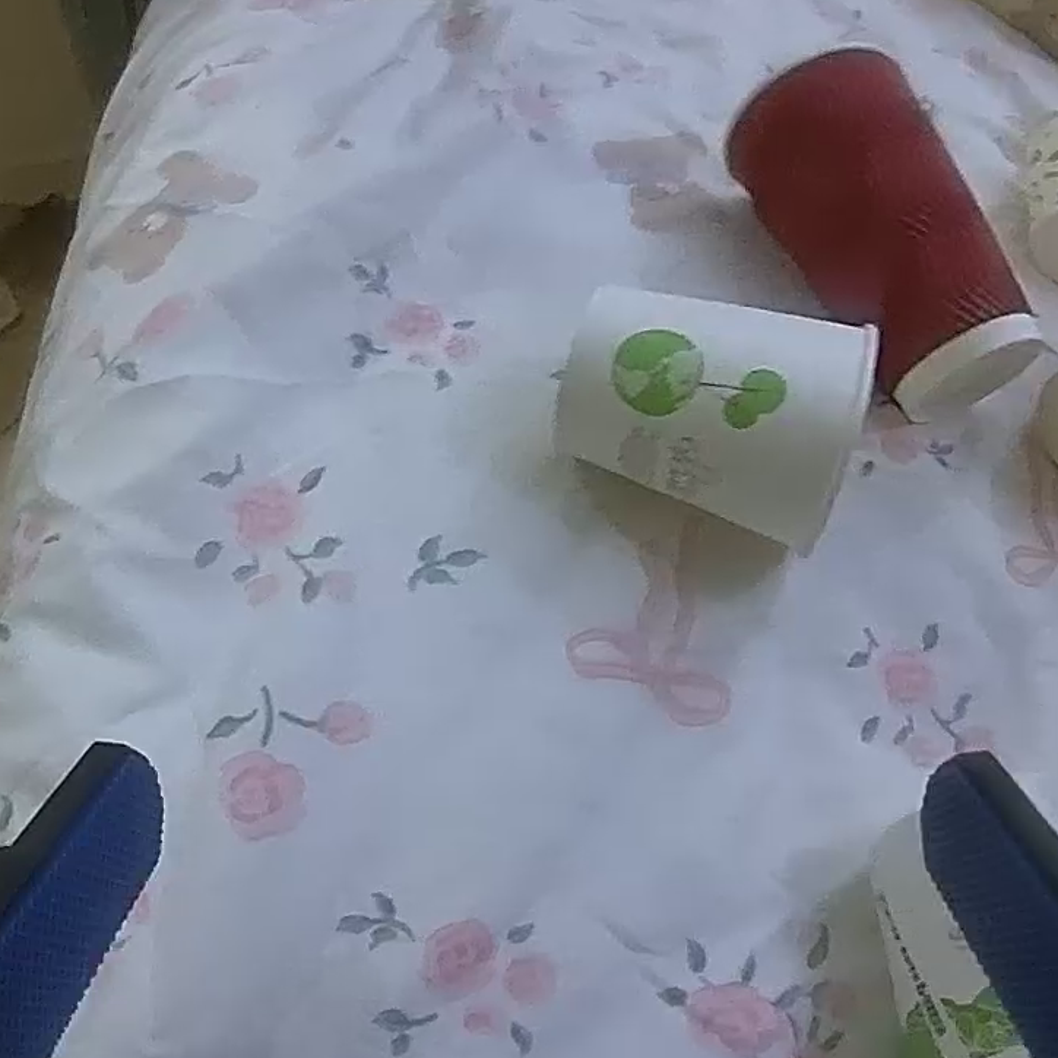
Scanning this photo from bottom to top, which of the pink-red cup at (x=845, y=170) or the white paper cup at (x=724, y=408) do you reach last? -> The pink-red cup
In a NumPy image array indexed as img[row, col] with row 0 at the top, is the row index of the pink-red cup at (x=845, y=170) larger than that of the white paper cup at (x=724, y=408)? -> No
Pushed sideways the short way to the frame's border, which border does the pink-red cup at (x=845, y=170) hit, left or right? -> Right
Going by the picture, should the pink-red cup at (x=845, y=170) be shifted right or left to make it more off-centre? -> Right
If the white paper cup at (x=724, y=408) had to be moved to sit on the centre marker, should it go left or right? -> Left
